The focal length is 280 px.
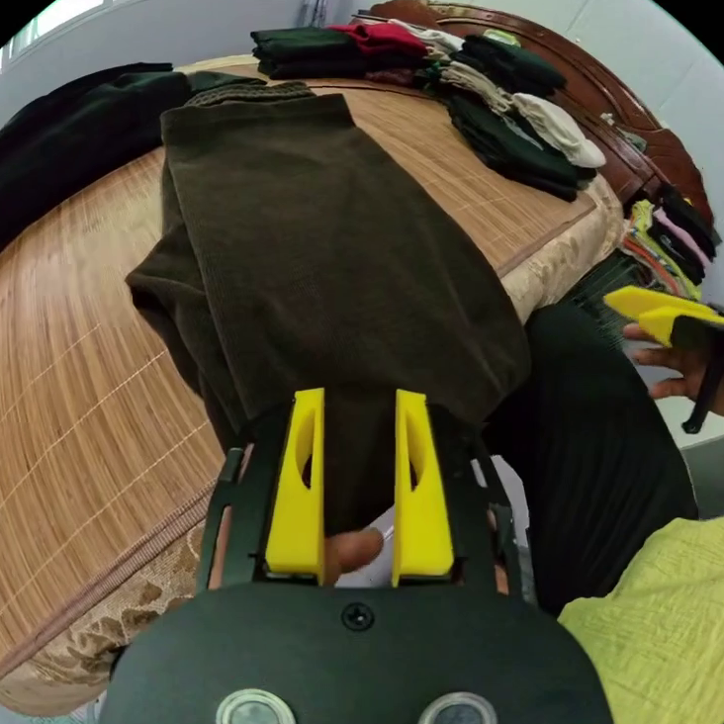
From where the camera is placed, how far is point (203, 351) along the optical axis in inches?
6.44

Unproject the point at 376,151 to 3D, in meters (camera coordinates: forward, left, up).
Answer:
(0.315, -0.020, 0.277)

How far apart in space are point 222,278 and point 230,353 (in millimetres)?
58

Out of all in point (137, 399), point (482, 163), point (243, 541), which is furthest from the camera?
point (482, 163)

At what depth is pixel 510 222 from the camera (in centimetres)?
41.0

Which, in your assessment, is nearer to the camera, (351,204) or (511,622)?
(511,622)

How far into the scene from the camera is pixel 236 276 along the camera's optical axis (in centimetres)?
18.2

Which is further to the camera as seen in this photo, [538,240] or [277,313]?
[538,240]

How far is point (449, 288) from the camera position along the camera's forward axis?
248 millimetres

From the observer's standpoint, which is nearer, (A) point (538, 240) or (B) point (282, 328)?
(B) point (282, 328)

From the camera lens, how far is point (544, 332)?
32.1cm

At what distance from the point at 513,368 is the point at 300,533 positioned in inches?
9.80

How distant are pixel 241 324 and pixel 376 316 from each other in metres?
0.097

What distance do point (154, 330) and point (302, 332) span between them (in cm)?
13.2

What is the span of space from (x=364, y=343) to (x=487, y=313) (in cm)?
13.7

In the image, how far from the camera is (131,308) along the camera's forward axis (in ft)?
0.647

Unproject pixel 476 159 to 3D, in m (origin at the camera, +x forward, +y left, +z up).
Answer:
(0.537, -0.264, 0.480)

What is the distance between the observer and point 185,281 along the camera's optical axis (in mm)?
181

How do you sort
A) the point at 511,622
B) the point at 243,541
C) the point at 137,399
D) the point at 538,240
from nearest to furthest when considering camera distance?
the point at 511,622 → the point at 243,541 → the point at 137,399 → the point at 538,240

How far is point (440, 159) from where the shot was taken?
0.466 m

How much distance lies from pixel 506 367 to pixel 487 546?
21.5 cm

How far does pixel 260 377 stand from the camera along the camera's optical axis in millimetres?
164

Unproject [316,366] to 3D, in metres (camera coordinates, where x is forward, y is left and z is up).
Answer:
(0.179, 0.030, -0.002)
